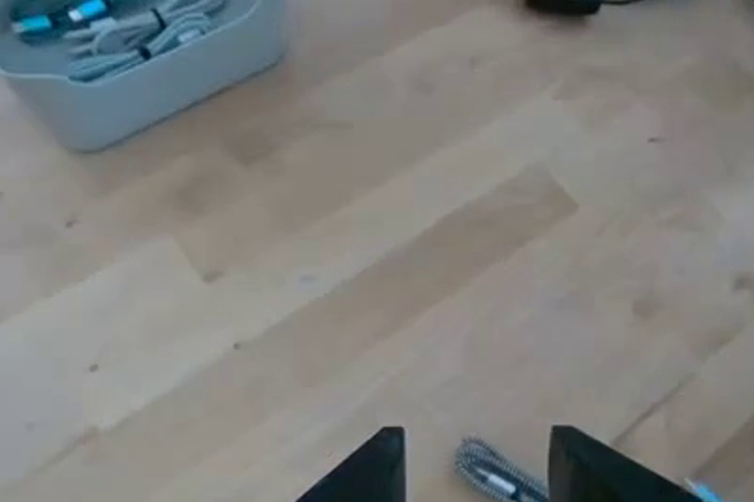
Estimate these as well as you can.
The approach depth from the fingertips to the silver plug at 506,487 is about 21 centimeters.
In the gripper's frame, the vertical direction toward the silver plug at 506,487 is down.
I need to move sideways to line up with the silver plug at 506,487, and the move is 4 centimeters to the right.
